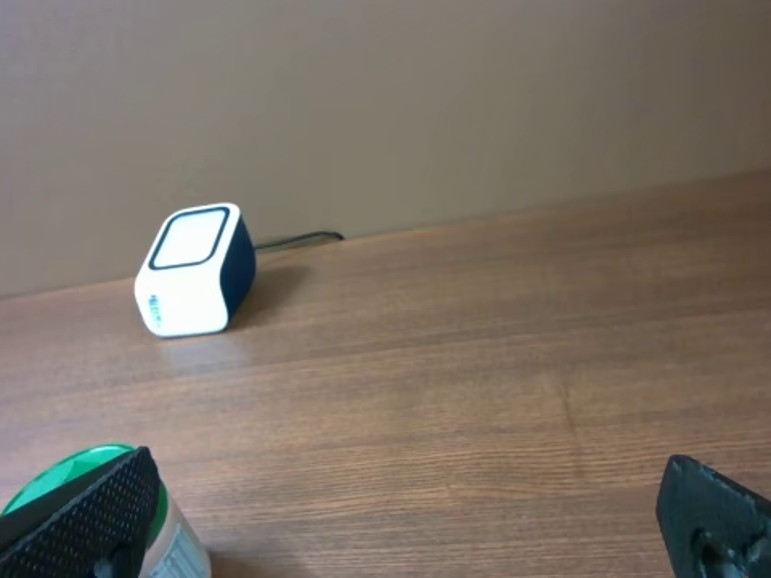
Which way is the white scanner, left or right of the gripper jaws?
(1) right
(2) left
2
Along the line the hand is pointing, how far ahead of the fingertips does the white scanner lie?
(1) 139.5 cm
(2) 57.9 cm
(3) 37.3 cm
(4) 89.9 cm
3
